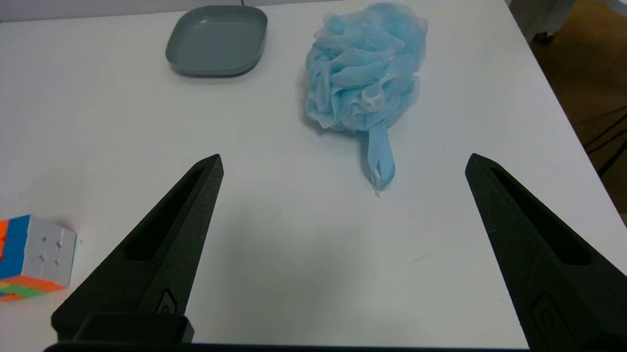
**Where in the image do you see the dish, and how far from the camera (in centimeters)? Not visible? Then just say "None".**
column 217, row 39, 45.5 centimeters

**Estimate how far from the lens the spot at column 380, row 48 is.**
The spot at column 380, row 48 sits about 31.0 centimeters away.

**Where in the image do you see the pouf, and how far from the camera (in centimeters)? Not visible? Then just say "None".**
column 362, row 69, 29.4 centimeters

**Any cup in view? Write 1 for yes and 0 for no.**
0

